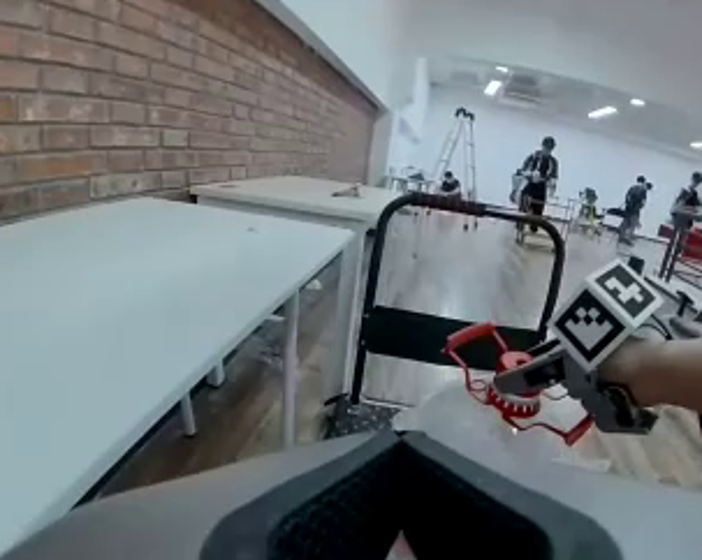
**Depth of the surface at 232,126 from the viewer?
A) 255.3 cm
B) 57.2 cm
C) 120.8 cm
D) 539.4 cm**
C)

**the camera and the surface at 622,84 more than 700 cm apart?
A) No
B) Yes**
A)

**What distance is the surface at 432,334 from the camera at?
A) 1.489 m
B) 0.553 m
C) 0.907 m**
C)

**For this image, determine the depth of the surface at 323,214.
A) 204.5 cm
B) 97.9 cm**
B)

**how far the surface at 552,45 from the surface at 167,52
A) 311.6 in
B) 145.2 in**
B)

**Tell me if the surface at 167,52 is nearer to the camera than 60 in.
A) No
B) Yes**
B)

